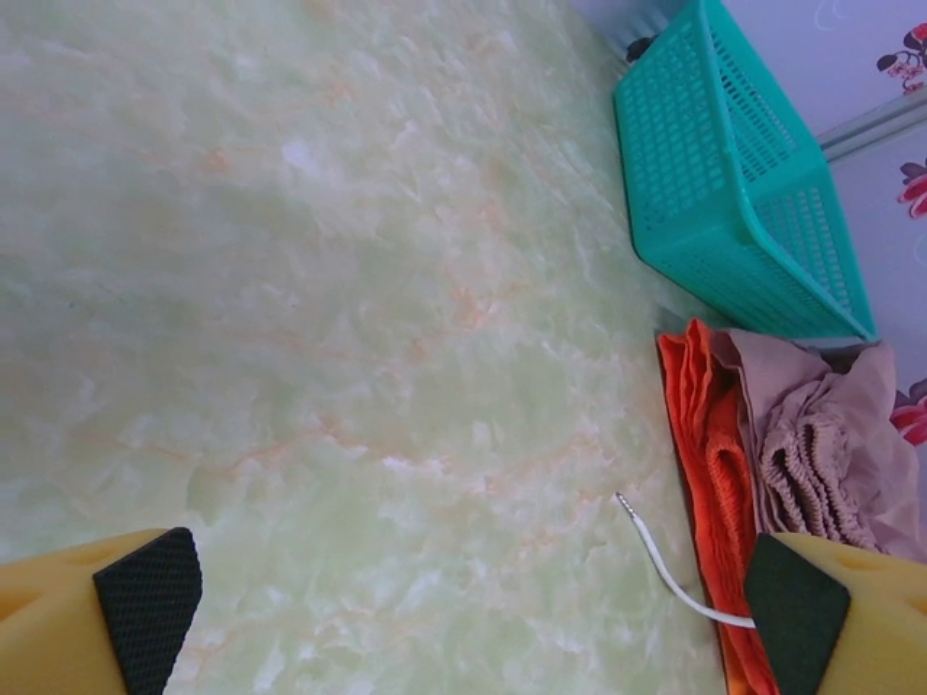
* **the orange cloth @ (711, 435) left-right offset from the fingertips:** 179 mm right
* **TCP to the basket @ (739, 190) along tool axis:** 326 mm
* **TCP lateral offset to the basket @ (739, 190):** 182 mm right
* **forward gap from the gripper tips along the tool axis to the orange cloth @ (711, 435):** 272 mm
